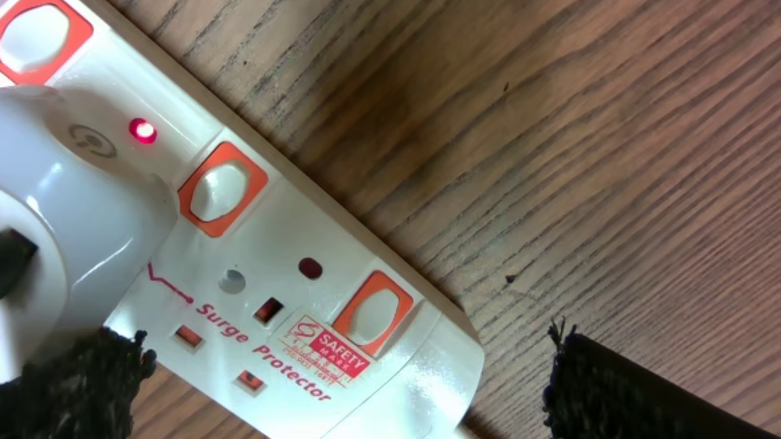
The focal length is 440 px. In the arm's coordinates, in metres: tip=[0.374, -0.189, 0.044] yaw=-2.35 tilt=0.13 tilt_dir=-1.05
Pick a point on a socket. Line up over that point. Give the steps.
Socket: pixel (287, 240)
Spot straight below the gripper: (344, 294)
Offset right in the image ≈ -0.015 m
Offset up in the image ≈ 0.015 m
Image right, in the arm's axes = (cos(yaw), sin(yaw)) = (cos(-2.35), sin(-2.35)) = (-0.703, -0.711)
Image up, in the arm's axes = (-sin(yaw), cos(yaw)) = (0.711, -0.703)
Move = offset right × image right + offset up × image up = -0.015 × (-0.703, -0.711) + 0.015 × (0.711, -0.703) = (0.021, 0.000) m
New position = tip + move = (0.374, -0.189) + (0.021, 0.000) = (0.395, -0.189) m
Length of the move = √(0.021² + 0.000²) = 0.021 m
Already lined up (within 0.02 m)? 0.021 ≥ 0.02, so no
